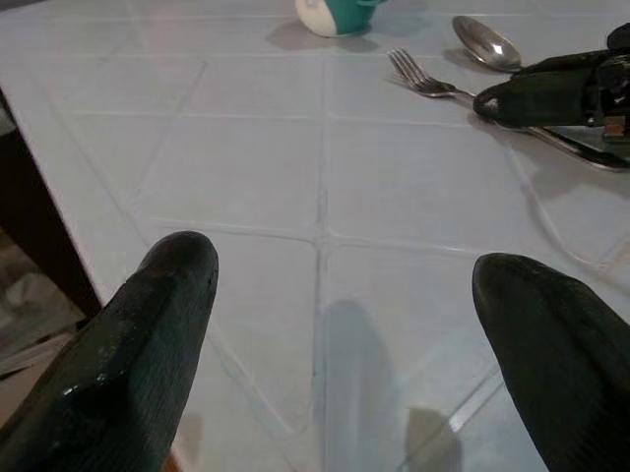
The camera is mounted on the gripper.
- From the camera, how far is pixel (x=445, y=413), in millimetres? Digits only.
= 139
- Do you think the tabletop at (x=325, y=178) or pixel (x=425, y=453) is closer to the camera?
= pixel (x=425, y=453)
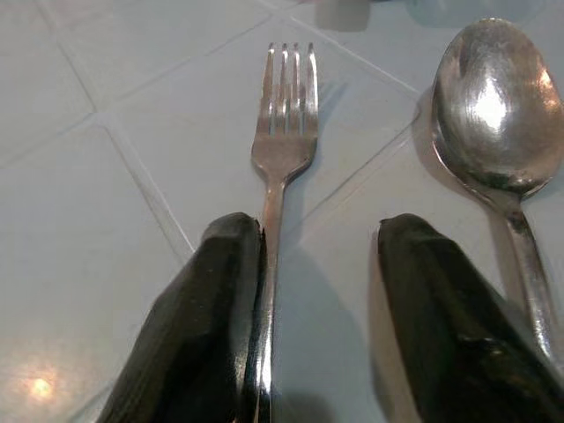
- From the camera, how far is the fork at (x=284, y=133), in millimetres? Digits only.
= 127
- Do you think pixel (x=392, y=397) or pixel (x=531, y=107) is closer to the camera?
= pixel (x=392, y=397)
